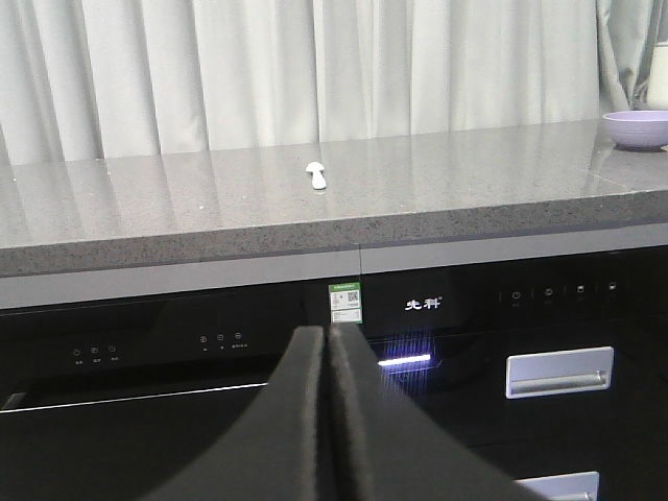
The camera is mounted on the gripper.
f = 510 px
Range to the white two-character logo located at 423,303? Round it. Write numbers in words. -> seventy-five centimetres
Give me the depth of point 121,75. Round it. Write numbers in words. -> one hundred twenty-two centimetres
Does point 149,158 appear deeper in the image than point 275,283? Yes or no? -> yes
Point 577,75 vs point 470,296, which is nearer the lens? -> point 470,296
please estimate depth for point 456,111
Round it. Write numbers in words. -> one hundred thirty centimetres
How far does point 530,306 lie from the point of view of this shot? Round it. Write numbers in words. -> seventy-six centimetres
